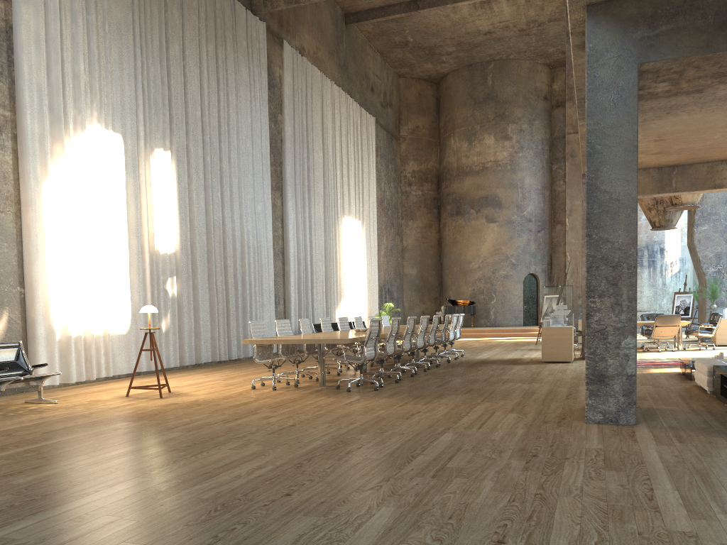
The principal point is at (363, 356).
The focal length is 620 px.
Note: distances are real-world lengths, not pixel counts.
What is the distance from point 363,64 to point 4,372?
19.8 m

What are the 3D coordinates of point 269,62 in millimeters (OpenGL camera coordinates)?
(-2534, 7923, -16804)

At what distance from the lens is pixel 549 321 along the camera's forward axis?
22634mm

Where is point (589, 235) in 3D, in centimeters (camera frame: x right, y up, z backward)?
(211, 113, -582)

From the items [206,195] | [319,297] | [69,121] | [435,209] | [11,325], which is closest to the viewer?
[11,325]

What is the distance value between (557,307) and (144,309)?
57.6 ft

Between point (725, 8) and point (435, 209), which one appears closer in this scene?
point (725, 8)

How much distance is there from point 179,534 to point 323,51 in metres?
20.1

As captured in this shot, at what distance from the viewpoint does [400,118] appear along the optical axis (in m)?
28.1

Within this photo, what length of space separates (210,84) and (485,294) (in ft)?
53.0

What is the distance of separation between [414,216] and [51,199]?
20312 millimetres

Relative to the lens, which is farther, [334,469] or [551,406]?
[551,406]

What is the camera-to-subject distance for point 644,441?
5.11 m

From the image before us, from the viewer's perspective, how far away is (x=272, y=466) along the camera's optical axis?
4562 mm

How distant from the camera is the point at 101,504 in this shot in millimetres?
3741

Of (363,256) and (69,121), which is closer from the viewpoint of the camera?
(69,121)

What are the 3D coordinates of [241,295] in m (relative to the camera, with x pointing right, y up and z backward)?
(-2.97, 1.50, -15.24)

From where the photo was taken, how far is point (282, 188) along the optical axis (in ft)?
57.5

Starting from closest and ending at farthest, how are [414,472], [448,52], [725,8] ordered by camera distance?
[414,472]
[725,8]
[448,52]

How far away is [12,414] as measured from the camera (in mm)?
7404

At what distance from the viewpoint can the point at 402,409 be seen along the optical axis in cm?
710

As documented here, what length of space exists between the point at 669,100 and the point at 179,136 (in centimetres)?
920

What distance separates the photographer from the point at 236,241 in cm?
1488
